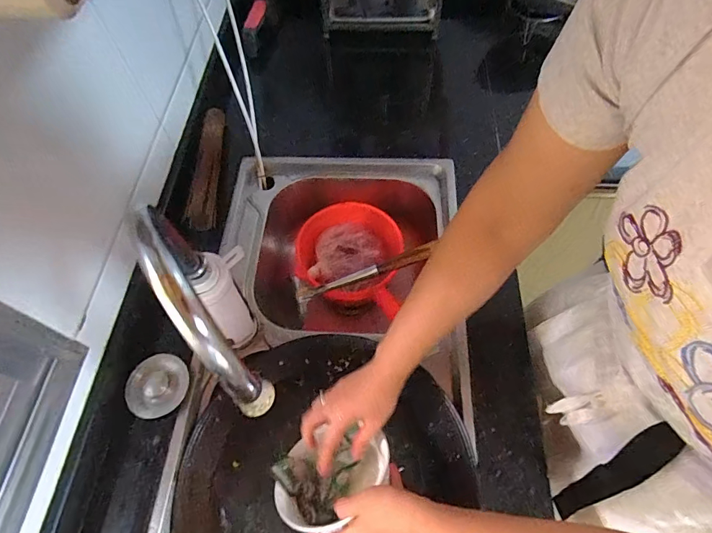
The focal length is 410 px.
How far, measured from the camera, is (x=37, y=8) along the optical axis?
0.198 metres

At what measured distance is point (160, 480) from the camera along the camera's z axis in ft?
1.737

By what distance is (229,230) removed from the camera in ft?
2.334

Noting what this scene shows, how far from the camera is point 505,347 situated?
23.32 inches

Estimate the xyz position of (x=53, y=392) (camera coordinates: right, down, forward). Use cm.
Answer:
(-34.9, 14.5, 47.7)

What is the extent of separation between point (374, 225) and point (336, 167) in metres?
0.134

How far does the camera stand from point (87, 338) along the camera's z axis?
51.6 centimetres

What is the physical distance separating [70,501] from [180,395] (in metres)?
0.160

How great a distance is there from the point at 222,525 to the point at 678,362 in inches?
21.07

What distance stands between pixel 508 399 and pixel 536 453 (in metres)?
0.073

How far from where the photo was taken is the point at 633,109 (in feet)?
0.833

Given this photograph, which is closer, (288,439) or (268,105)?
(288,439)

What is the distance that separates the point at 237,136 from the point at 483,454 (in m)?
0.713

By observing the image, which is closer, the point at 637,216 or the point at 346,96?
the point at 637,216

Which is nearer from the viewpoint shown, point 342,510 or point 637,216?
point 637,216

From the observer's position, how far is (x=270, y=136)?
1.102 meters

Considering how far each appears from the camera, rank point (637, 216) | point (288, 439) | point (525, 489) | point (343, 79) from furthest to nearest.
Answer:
point (343, 79) → point (288, 439) → point (525, 489) → point (637, 216)

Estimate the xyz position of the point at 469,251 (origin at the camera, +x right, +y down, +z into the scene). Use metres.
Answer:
(0.118, -0.015, 0.430)

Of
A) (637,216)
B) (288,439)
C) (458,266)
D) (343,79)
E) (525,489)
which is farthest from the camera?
(343,79)

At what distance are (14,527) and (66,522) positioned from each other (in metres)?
0.056

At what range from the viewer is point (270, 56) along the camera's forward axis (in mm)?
950

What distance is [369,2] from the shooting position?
859 mm

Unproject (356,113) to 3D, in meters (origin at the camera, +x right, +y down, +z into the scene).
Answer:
(0.002, -0.402, 1.086)
